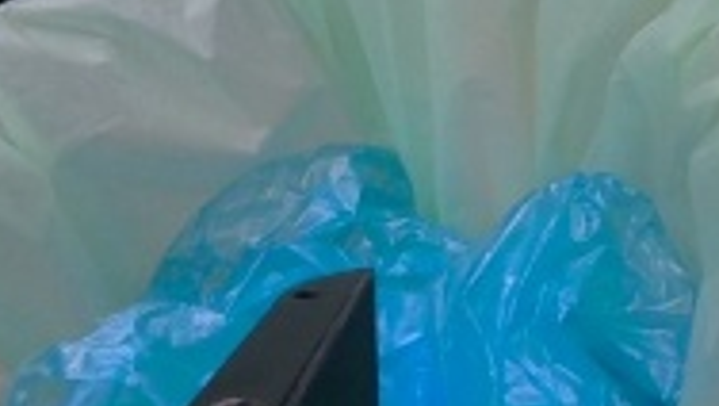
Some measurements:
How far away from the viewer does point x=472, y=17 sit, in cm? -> It's 19.7 cm away.
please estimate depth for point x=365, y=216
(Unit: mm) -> I'd say 207 mm.
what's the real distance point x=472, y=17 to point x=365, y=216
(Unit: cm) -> Looks like 5.4 cm.
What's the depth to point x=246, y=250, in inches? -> Somewhere near 8.2 in.
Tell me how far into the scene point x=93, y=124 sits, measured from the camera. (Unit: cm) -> Close to 20.5 cm.
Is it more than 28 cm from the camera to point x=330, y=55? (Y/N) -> N
